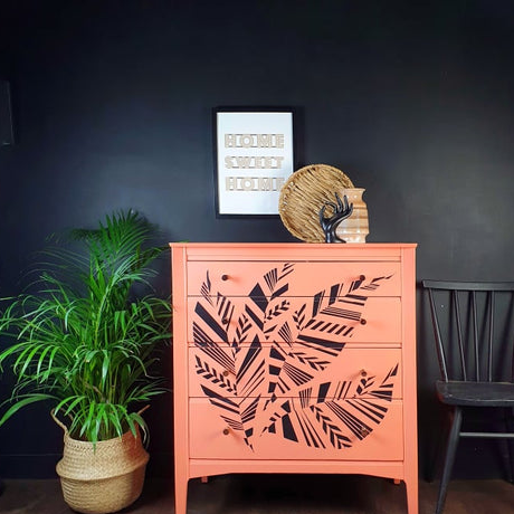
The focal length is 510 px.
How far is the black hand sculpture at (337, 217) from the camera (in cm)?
202.9
